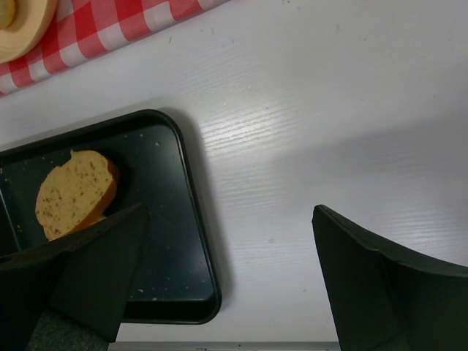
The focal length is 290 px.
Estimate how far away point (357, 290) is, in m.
0.091
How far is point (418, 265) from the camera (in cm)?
7.1
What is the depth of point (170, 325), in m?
0.359
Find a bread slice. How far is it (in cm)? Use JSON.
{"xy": [74, 191], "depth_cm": 32.0}
